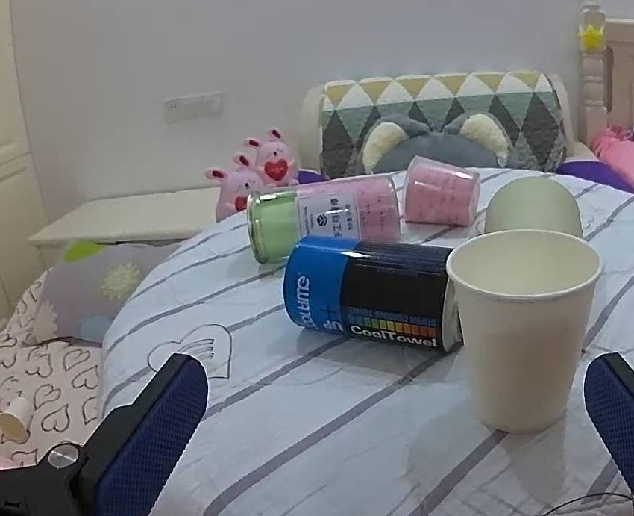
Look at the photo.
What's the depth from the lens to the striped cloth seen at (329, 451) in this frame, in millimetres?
Around 216 millimetres.
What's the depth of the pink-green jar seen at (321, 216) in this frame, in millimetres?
Around 392 millimetres.
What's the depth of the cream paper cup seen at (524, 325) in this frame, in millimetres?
Around 169 millimetres.
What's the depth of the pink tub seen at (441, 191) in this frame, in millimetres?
Around 422 millimetres.
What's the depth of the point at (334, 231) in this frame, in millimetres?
Around 394 millimetres.
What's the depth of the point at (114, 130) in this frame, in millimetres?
Around 1624 millimetres.
